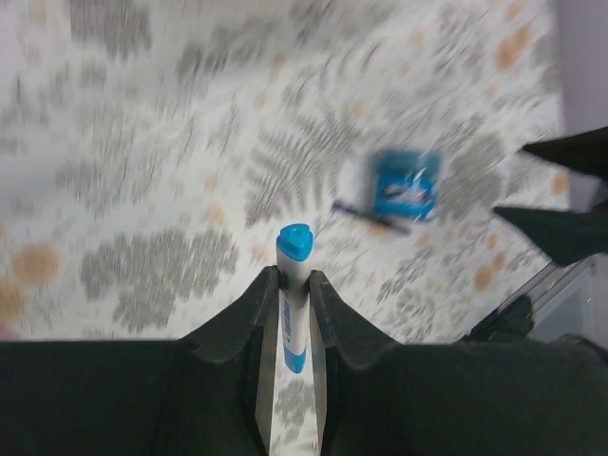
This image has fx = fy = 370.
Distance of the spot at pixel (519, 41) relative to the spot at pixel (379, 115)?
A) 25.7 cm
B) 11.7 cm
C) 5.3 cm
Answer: A
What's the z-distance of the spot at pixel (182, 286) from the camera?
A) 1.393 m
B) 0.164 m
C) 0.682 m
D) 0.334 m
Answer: D
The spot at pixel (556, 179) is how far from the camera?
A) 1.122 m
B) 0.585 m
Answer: B
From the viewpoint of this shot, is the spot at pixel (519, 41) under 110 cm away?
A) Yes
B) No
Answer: A
